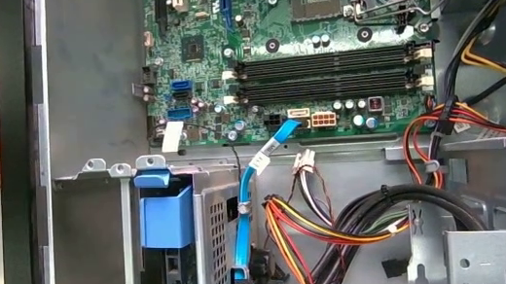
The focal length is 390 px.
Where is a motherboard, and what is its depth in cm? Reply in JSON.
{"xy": [276, 20], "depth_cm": 32.6}
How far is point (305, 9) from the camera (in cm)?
31.8
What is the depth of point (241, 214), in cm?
27.1
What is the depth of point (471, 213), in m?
0.21
